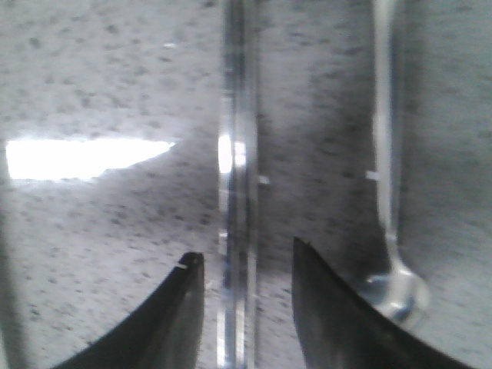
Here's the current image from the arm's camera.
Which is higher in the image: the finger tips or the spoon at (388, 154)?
The spoon at (388, 154).
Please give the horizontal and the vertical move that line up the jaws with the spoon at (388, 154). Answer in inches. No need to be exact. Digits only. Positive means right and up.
[+2, +1]
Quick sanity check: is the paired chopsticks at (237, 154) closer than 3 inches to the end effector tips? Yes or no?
Yes.
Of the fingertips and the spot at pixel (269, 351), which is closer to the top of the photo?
The fingertips.
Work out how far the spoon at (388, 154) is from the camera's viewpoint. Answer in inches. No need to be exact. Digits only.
5
